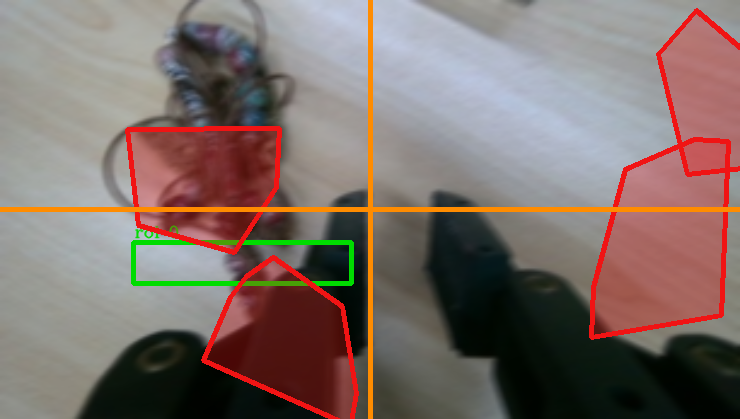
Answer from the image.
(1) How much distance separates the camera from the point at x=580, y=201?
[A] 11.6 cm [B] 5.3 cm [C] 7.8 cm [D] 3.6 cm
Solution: A
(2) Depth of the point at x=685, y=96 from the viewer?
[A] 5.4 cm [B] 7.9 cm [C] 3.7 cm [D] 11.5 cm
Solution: D
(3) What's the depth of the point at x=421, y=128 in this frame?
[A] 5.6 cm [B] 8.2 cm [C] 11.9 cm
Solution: C
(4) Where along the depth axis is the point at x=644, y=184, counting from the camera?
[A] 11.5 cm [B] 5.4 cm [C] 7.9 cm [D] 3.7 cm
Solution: A
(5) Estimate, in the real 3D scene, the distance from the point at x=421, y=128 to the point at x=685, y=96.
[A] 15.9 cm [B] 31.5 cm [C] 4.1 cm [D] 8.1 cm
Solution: D
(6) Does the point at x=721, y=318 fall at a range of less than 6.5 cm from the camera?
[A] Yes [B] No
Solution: B
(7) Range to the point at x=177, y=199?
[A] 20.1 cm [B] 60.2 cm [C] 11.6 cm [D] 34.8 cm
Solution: C
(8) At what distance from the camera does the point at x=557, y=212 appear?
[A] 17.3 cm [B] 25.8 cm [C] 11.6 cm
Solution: C
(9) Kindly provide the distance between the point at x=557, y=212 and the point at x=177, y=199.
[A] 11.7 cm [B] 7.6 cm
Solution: A
